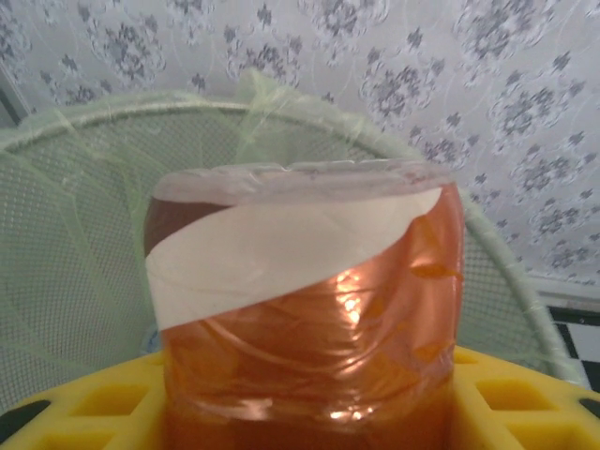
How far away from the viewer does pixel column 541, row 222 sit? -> 429 mm
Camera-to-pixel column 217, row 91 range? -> 332 mm
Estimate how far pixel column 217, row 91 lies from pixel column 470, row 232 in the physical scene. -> 261 mm
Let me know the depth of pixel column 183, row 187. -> 66 mm
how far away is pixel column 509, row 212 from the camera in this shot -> 420 mm
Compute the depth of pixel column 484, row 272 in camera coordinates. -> 153 mm
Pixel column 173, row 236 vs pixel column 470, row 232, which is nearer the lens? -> Pixel column 173, row 236
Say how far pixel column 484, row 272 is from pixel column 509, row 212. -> 313 mm
